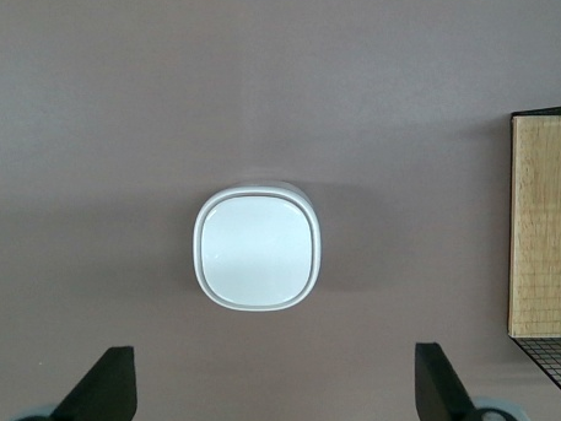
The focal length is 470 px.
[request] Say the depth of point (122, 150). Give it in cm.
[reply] 63.1 cm.
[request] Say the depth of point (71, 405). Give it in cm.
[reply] 11.4 cm.
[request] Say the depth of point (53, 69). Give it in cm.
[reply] 62.2 cm.
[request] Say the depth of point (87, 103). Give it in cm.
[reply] 62.5 cm.
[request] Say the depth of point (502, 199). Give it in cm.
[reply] 60.2 cm.
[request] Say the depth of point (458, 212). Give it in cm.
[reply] 61.0 cm.
